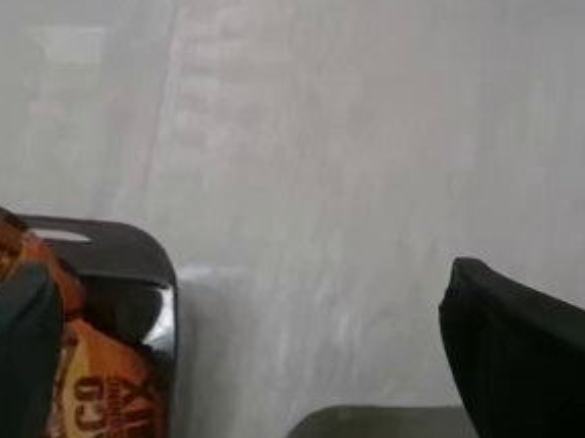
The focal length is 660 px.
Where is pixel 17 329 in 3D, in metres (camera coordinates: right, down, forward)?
(-0.035, 0.014, 0.080)

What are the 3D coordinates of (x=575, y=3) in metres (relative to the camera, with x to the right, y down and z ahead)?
(0.135, -0.105, 0.336)

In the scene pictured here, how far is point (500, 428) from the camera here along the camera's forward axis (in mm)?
96

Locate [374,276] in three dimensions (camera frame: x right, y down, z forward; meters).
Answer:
(0.035, 0.025, 0.308)

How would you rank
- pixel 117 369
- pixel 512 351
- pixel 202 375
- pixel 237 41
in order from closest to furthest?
pixel 512 351, pixel 117 369, pixel 202 375, pixel 237 41

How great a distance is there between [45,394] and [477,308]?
0.063 m

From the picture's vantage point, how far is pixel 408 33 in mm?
334

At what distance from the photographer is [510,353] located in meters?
0.092

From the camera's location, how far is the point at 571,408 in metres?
0.082

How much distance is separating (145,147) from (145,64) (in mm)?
46

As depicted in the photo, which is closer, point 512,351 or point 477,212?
point 512,351

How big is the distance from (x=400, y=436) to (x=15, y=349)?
17.8 centimetres

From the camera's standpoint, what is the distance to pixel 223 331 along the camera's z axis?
303 millimetres

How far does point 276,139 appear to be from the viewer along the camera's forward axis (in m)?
0.323

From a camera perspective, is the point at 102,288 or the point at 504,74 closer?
the point at 102,288

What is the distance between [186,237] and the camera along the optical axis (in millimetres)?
313

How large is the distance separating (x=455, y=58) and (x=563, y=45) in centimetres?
5.0

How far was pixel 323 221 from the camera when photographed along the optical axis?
0.314 m

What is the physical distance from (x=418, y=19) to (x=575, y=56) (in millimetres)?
74

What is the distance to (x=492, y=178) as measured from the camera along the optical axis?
1.042 feet

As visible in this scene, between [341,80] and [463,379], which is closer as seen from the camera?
[463,379]

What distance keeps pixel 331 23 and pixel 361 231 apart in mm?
108

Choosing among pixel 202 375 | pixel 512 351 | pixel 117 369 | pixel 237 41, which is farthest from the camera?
pixel 237 41
